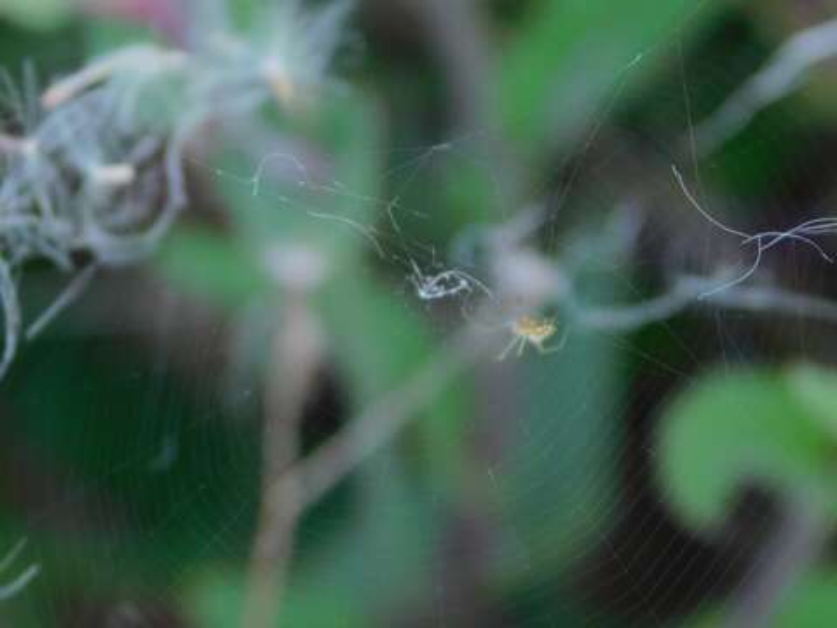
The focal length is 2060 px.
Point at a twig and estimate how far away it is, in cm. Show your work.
Pixel: (386, 417)
Endpoints: (300, 499), (483, 339)
Size in pixels = sqrt((483 - 300)^2 + (499 - 339)^2) = 243 px
Real size ≈ 3.3 cm
Distance from the camera = focal length * real size / size in pixels = 2060 * 3.3 / 243 = 28.0 cm
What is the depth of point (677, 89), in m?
0.281
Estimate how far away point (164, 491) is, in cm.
30.1
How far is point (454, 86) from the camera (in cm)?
28.9
